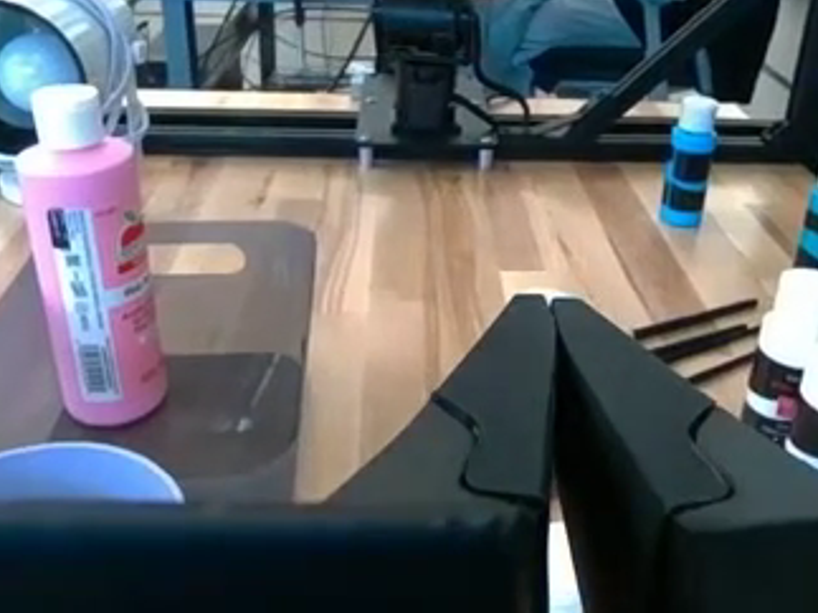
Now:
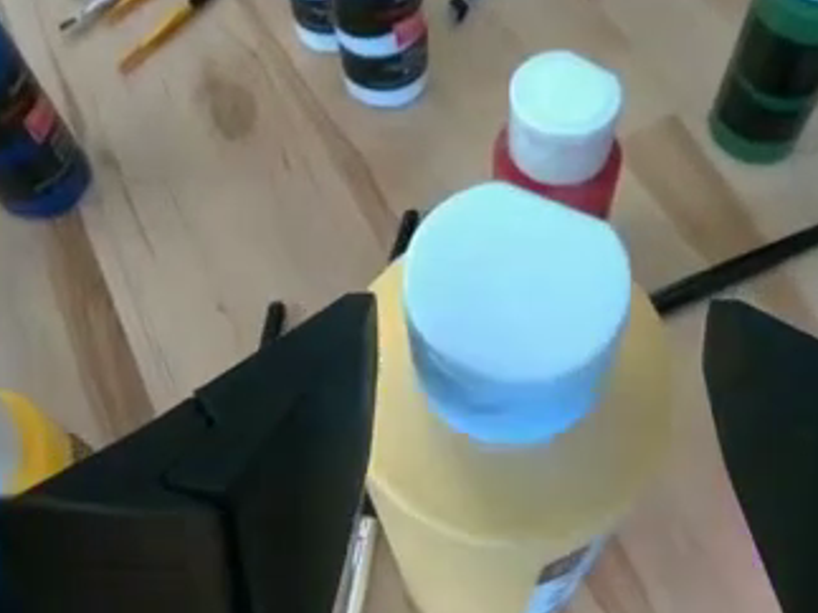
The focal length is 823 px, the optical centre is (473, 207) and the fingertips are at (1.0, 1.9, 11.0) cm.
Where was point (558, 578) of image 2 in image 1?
out of view
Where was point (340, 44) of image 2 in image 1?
[792, 453]
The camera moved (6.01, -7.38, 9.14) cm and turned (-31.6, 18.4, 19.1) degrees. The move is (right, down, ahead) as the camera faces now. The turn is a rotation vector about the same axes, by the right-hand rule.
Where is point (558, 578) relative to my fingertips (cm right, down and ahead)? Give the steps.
Match in image 1: out of view, so can't triangulate
Estimated depth ~ 14.7 cm
Right of the camera = (x - centre x) * depth / focal length = (558 - 473) * 14.7 / 823 = 1.5 cm
Down from the camera = (y - centre y) * depth / focal length = (578 - 207) * 14.7 / 823 = 6.6 cm
Offset = (right, down, depth) - fingertips = (1.5, 6.6, 14.7) - (1.0, 1.9, 11.0) = (0.5, 4.7, 3.7) cm
If I closed now, would that point be between the fingertips? no
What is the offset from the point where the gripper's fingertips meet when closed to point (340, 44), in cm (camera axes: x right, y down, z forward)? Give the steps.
Match in image 1: (792, 453)
Lens distortion: small
Corrected for the turn = (792, 453) rotated by (31.6, -18.4, -19.1) degrees = (498, -79)
Parallax in x = 498 - 340 = 158 px
Pixels from centre = 498 - 473 = 25 px
Depth = (focal length * move right - pixels from centre * move ahead) / parallax = (823 * 6.01 - 25 * 9.14) / 158 = (4946.23 - 228.5) / 158 = 4717.73 / 158 = 29.9 cm
Right of the camera = (x - centre x) * depth / focal length = (340 - 473) * 29.9 / 823 = -4.8 cm
Down from the camera = (y - centre y) * depth / focal length = (44 - 207) * 29.9 / 823 = -5.9 cm
Offset = (right, down, depth) - fingertips = (-4.8, -5.9, 29.9) - (1.0, 1.9, 11.0) = (-5.8, -7.8, 18.9) cm
If I closed now, would that point be between the fingertips? no
